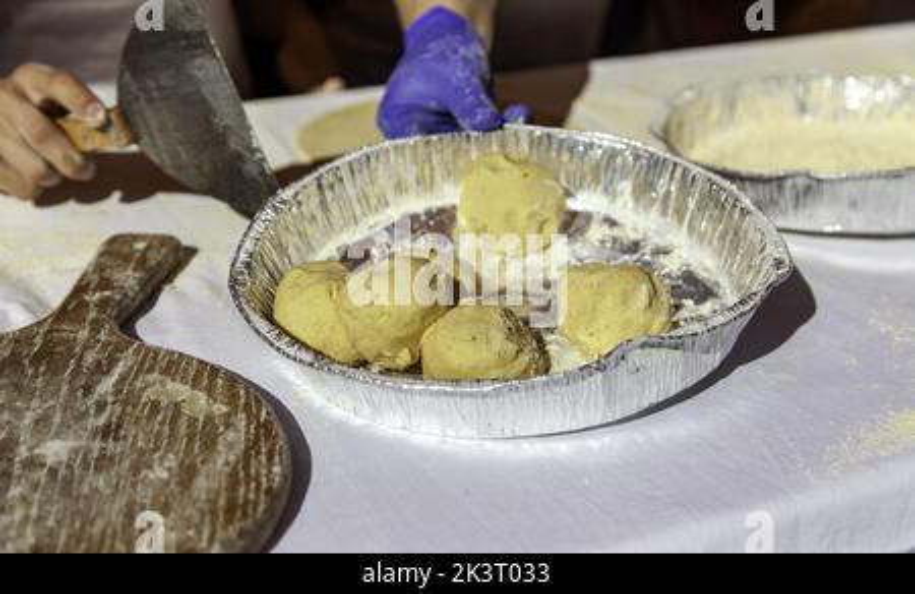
**How long is the pale yellow dough at (x=482, y=346) in reality (cm)?**
Around 6.2 centimetres, longest side.

**For this image, determine the depth of the pale yellow dough at (x=482, y=346). (in cm)**
The depth is 79.0 centimetres.

**Edge to edge, how wide is the wooden board handle at (x=120, y=279) (cm)?**
4.0 centimetres or so.

**Tell me how wide the blue latex glove is. (in cm)**
Roughly 9.3 centimetres.

